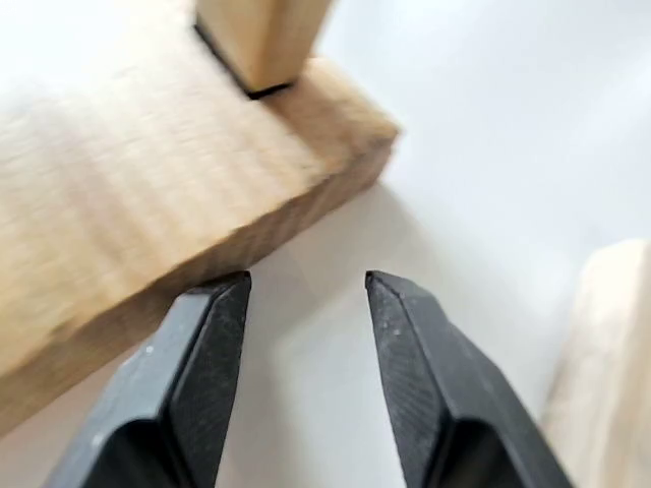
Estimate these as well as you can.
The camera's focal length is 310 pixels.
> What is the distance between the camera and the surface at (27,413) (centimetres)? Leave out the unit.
7.7
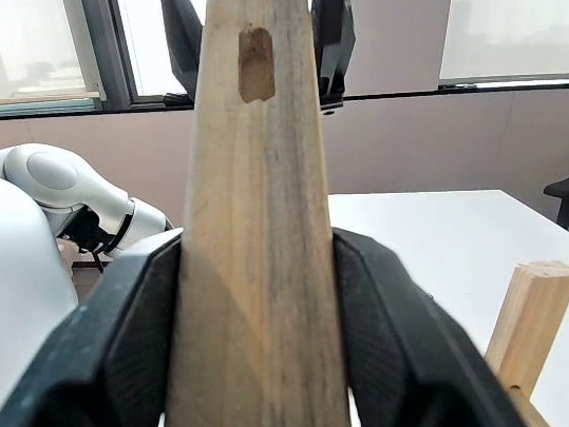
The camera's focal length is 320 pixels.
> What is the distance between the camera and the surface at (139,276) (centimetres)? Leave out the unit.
6.7
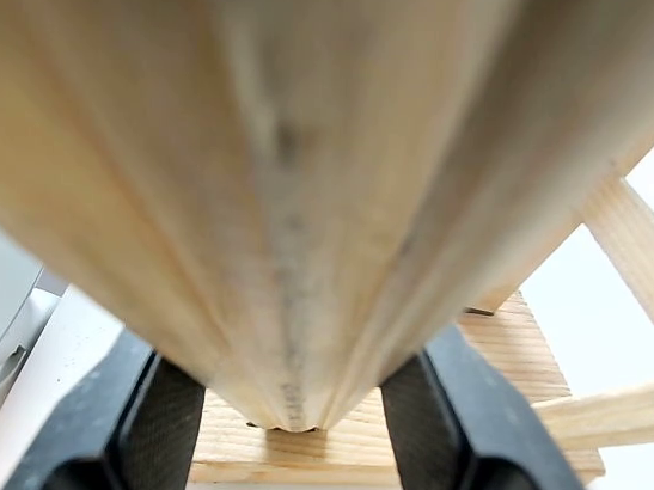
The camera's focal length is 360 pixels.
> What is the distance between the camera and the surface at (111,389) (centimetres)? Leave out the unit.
5.8
